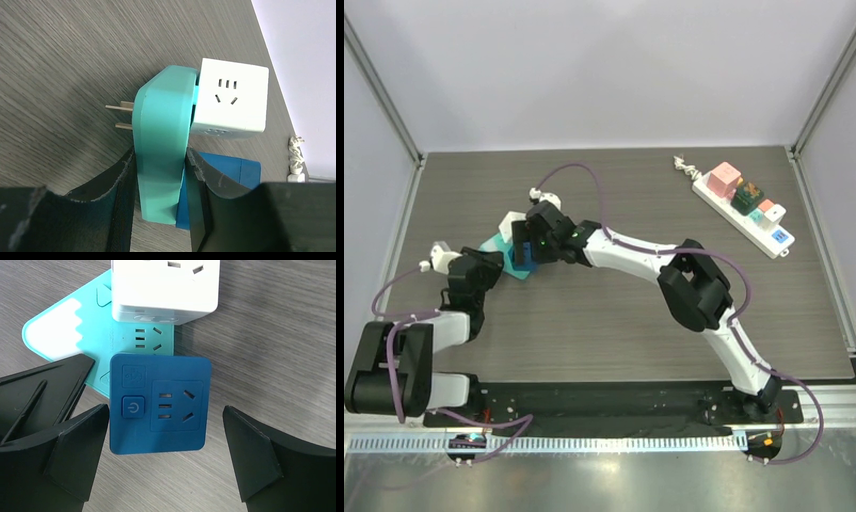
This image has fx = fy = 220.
The point at [47, 42] is it farther from camera than the white cube plug @ [230, 96]? Answer yes or no.
no

Along the optical axis, what's the offset from the teal socket block @ [162, 137] to the point at [256, 30]? No need to be exact.
approximately 32 cm

Work out how far the point at [324, 148] is from the camera's viewpoint. No need to be exact.
approximately 69 cm

Tell me the distance from the viewpoint to the point at [39, 167]. No need to be exact.
approximately 14 cm

Can you tell how far the point at [27, 153] is from the camera? No need to be exact.
approximately 13 cm

camera distance: the point at [225, 43] less than the point at [267, 168]? Answer yes or no.
yes

